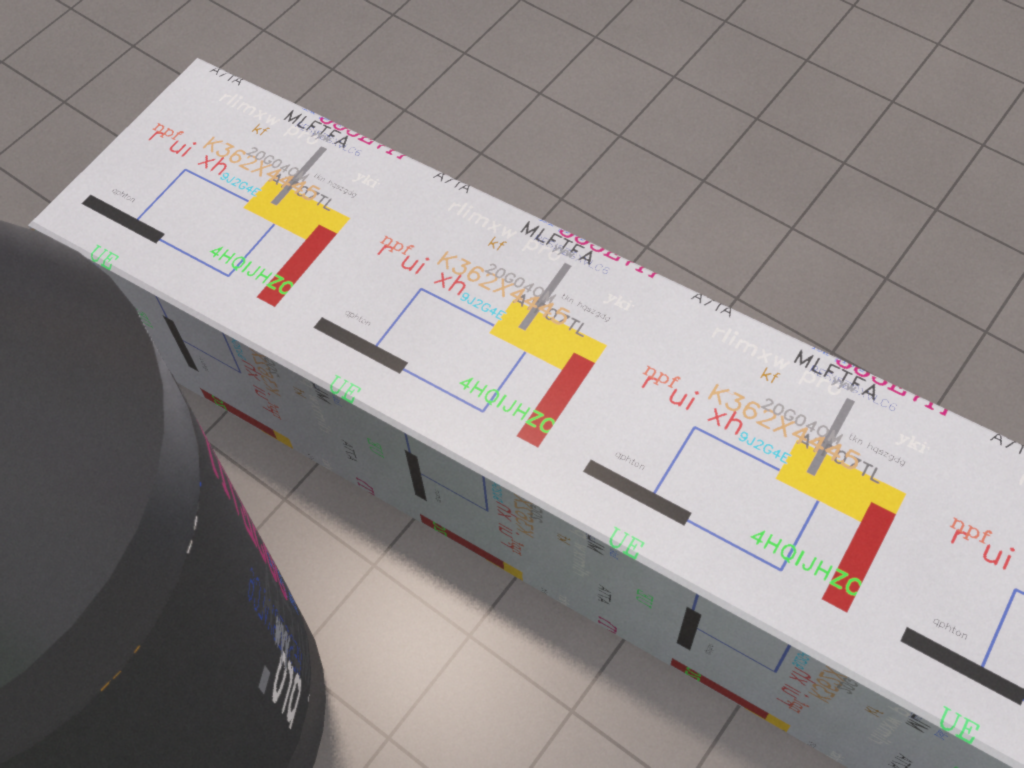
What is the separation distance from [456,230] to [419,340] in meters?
0.02

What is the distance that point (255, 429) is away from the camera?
9.12 inches

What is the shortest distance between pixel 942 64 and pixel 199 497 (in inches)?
8.44

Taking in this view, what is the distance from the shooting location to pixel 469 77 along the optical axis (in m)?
0.28

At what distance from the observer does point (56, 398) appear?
110 mm

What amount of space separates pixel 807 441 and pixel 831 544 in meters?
0.02

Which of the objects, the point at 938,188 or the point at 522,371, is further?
the point at 938,188

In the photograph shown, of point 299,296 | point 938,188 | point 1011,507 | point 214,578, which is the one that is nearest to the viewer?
point 214,578

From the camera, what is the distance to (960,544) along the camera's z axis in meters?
0.17

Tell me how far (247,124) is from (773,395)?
0.11m

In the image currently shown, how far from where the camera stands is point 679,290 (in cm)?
19.9

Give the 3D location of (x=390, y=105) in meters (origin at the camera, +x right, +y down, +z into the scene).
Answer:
(-0.028, -0.064, 0.273)

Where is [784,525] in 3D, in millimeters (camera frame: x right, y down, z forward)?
(41, 21, 177)

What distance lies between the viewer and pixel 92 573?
0.11 metres

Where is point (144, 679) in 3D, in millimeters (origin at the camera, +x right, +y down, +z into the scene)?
(-39, 32, 127)

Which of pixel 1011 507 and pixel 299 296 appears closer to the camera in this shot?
pixel 1011 507

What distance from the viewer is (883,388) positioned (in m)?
0.19

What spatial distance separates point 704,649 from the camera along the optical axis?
0.621ft

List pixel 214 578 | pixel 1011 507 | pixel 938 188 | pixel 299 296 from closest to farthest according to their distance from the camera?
pixel 214 578 < pixel 1011 507 < pixel 299 296 < pixel 938 188

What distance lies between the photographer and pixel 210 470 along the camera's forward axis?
0.14m

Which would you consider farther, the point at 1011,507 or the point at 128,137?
the point at 128,137

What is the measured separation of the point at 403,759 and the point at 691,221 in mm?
126

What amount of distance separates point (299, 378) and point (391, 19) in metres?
0.13
